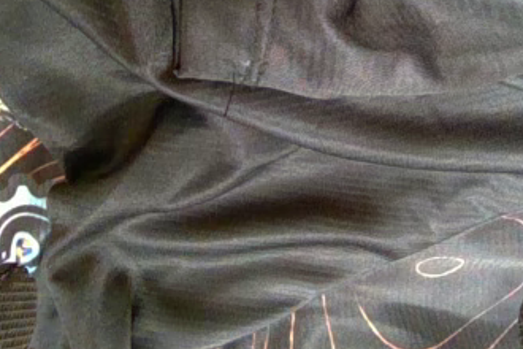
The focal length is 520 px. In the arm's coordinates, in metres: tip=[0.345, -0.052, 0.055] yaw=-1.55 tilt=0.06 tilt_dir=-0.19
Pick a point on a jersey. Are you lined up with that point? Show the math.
Jersey: pixel (297, 141)
Going straight down, the gripper lands at: (277, 146)
Gap right in the picture: about 0.005 m
Gap up in the picture: about 0.003 m
Picture right, in the arm's axes = (cos(yaw), sin(yaw)) = (cos(-1.55), sin(-1.55)) = (0.021, -1.000)
Picture up, in the arm's axes = (-sin(yaw), cos(yaw)) = (1.000, 0.021)
Move = gap right * picture right + gap up * picture up = 0.005 * (0.021, -1.000) + 0.003 * (1.000, 0.021) = (0.003, -0.005) m
Goal = tip + move = (0.345, -0.052) + (0.003, -0.005) = (0.348, -0.057) m
Distance to move = sqrt(0.003^2 + (-0.005)^2) = 0.006 m
Lined up (within 0.02 m)? 0.006 < 0.02, so yes
